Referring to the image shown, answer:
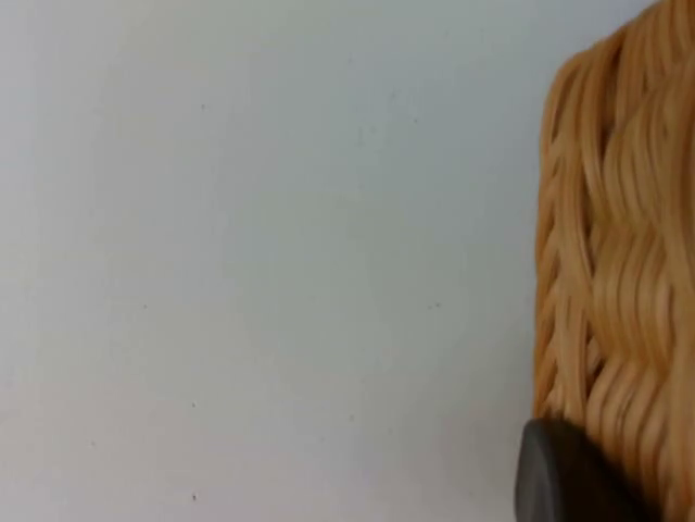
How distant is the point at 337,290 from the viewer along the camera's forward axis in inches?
7.43

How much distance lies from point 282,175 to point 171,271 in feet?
0.131

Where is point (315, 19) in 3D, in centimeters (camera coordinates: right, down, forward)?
(-1.0, -7.1, 18.7)

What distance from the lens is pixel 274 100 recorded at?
0.183 metres

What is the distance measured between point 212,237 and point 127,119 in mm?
37

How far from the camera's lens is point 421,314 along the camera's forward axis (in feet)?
0.632

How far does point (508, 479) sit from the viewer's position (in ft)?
0.639

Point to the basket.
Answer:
[619, 272]

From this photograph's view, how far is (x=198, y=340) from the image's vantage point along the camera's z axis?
0.580 ft

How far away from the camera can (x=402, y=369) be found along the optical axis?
0.634 feet

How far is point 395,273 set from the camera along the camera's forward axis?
0.631 ft

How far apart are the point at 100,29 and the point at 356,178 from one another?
0.076 metres

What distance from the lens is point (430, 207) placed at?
0.624 ft

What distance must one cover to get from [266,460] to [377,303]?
0.053 m

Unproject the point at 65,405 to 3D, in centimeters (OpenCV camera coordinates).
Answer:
(-7.1, 3.3, 16.7)
